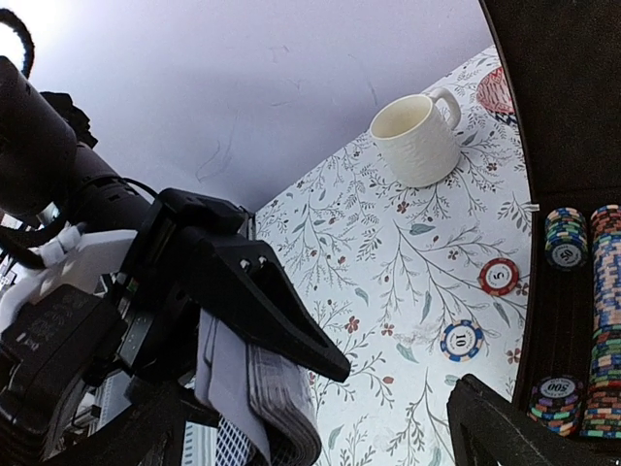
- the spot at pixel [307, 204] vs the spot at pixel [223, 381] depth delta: 47 cm
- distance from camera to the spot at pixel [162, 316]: 12 cm
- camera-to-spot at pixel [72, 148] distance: 13 cm
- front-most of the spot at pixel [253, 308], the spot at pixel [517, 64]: the spot at pixel [253, 308]
